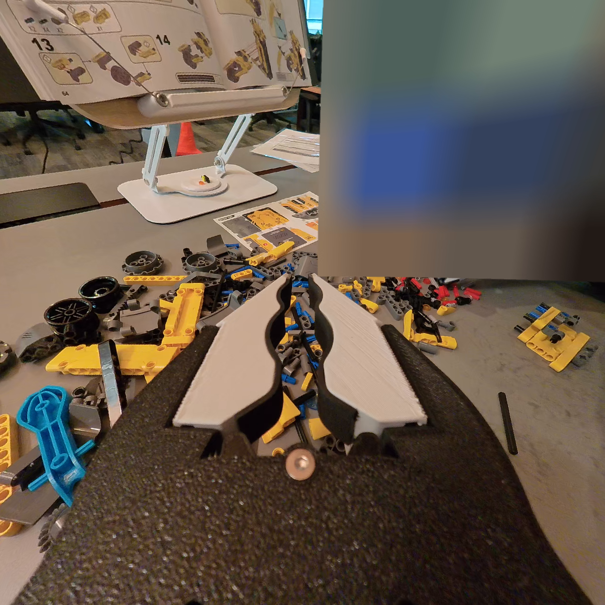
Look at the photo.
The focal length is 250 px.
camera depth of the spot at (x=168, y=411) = 6.6 centimetres
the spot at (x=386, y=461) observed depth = 5.2 centimetres
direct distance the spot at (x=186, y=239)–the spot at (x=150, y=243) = 4.2 centimetres
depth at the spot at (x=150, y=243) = 31.8 centimetres
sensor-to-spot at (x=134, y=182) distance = 42.6 centimetres
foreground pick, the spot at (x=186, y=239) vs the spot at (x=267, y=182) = the spot at (x=186, y=239)
